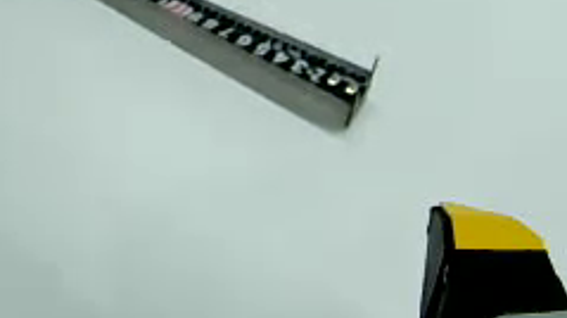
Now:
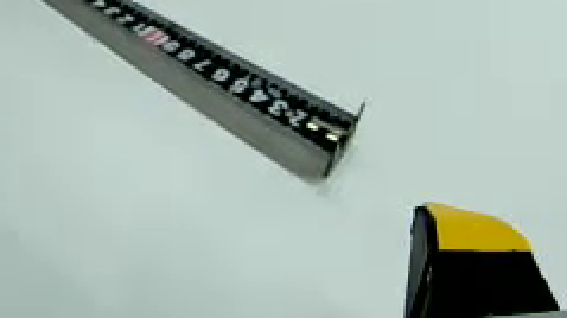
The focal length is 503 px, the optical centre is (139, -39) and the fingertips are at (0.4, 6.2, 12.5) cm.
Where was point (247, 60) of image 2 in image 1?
[267, 26]
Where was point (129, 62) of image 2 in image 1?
[155, 33]
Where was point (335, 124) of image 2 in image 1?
[352, 78]
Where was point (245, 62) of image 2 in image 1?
[265, 28]
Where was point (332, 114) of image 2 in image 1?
[349, 70]
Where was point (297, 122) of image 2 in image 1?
[318, 78]
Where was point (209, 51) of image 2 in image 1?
[232, 19]
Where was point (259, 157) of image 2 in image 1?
[281, 112]
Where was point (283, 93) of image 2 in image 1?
[303, 54]
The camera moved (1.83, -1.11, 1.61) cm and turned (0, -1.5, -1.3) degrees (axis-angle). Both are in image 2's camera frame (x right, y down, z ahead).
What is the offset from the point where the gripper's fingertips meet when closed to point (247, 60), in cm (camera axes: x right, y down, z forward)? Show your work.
Match in image 1: (267, 26)
Lens distortion: small
Corrected for the turn = (267, 26) rotated by (0, 1.5, 1.3) degrees = (280, 30)
Parallax in x = 280 - 247 = 33 px
Pixels from centre = 280 - 139 = 141 px
Depth = (focal length * move right - pixels from centre * move ahead) / parallax = (503 * 1.83 - 141 * 1.61) / 33 = (920.49 - 227.01) / 33 = 693.48 / 33 = 21.0 cm
Right of the camera ~ 4.6 cm
Down from the camera ~ 4.3 cm
Offset = (right, down, depth) - fingertips = (4.6, 4.3, 21.0) - (0.4, 6.2, 12.5) = (4.2, -1.9, 8.5) cm
If I closed now, would that point be between the fingertips? no
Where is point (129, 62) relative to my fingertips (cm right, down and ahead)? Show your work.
Match in image 1: (155, 33)
Lens distortion: small
Corrected for the turn = (155, 33) rotated by (0, 1.5, 1.3) degrees = (167, 34)
Parallax in x = 167 - 129 = 38 px
Pixels from centre = 167 - 139 = 28 px
Depth = (focal length * move right - pixels from centre * move ahead) / parallax = (503 * 1.83 - 28 * 1.61) / 38 = (920.49 - 45.08) / 38 = 875.41 / 38 = 23.0 cm
Right of the camera = (x - centre x) * depth / focal length = (129 - 139) * 23.0 / 503 = -0.5 cm
Down from the camera = (y - centre y) * depth / focal length = (62 - (-39)) * 23.0 / 503 = 4.6 cm
Offset = (right, down, depth) - fingertips = (-0.5, 4.6, 23.0) - (0.4, 6.2, 12.5) = (-0.9, -1.6, 10.5) cm
If I closed now, would that point be between the fingertips? no
